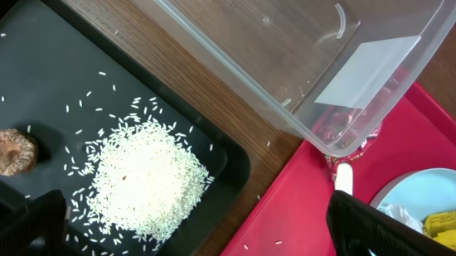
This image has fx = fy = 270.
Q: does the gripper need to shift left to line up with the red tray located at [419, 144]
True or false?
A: False.
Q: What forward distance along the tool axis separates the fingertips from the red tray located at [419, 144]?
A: Estimated 20.4 cm.
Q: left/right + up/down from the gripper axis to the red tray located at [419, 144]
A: It's 26.9 cm to the right and 11.0 cm down.
